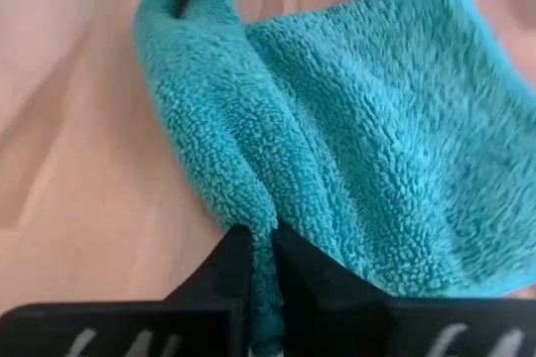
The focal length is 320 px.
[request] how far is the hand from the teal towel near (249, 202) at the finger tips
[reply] I estimate 15 millimetres.
